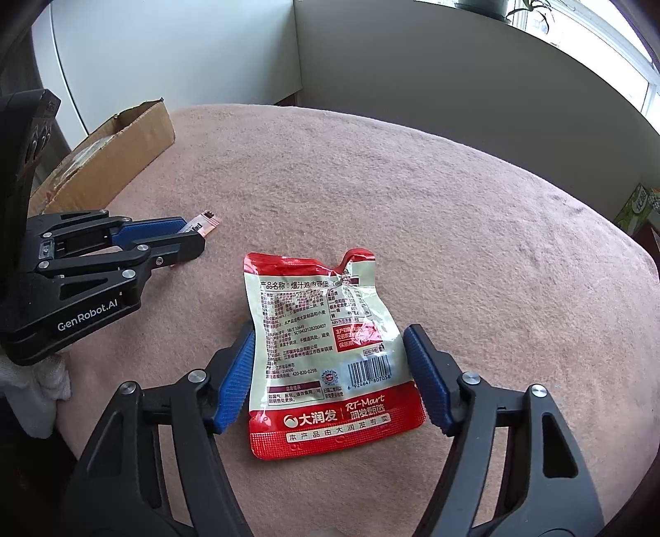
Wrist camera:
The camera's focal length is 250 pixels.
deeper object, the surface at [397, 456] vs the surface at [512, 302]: the surface at [512, 302]
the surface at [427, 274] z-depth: 0.141 m
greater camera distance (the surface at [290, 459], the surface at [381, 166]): the surface at [381, 166]
